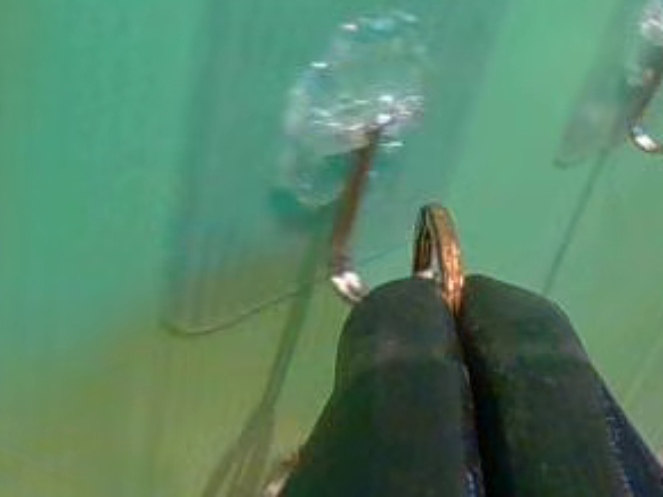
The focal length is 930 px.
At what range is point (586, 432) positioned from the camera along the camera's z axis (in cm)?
6.8

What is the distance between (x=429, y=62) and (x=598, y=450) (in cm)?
6.4

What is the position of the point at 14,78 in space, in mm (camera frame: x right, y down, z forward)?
(-26, -14, 77)

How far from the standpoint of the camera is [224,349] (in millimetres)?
122

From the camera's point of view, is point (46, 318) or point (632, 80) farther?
point (632, 80)

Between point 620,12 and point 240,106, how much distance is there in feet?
0.265

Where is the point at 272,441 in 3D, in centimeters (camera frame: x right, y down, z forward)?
(-0.9, 3.1, 14.9)

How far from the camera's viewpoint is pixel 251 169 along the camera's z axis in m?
0.105

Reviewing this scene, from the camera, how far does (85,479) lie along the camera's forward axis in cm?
11.9

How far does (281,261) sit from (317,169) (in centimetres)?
1.3

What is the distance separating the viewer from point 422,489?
66 millimetres

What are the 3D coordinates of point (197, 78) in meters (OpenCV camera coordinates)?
(-0.013, -0.017, 0.092)

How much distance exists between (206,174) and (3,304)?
0.024 meters

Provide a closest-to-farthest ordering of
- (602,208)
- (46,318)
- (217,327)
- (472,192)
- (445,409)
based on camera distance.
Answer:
1. (445,409)
2. (46,318)
3. (217,327)
4. (472,192)
5. (602,208)

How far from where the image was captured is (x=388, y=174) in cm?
12.6

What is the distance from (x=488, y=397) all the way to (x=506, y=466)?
1.0cm

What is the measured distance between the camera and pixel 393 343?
9.4 centimetres

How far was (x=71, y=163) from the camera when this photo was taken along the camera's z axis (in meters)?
0.086

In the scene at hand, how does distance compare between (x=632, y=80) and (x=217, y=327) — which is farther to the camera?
(x=632, y=80)

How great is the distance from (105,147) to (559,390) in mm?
47

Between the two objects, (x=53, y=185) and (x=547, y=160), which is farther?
(x=547, y=160)

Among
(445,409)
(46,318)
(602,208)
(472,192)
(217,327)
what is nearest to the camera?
(445,409)

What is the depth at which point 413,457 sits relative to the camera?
2.74 inches
